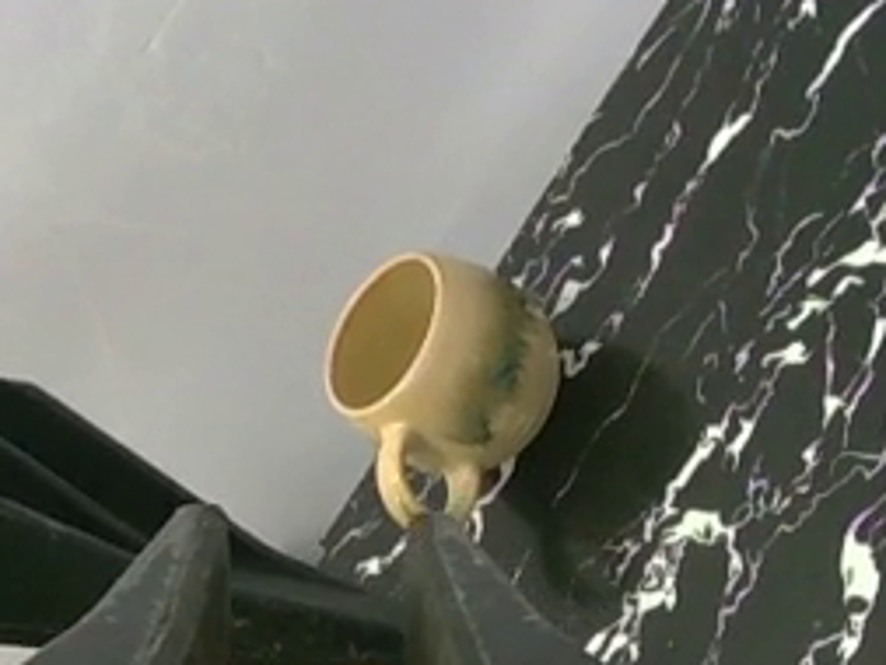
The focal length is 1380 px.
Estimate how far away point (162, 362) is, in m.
0.787
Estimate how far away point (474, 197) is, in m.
0.811
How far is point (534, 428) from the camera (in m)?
0.648
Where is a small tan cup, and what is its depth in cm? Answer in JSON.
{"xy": [439, 376], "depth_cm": 61.4}
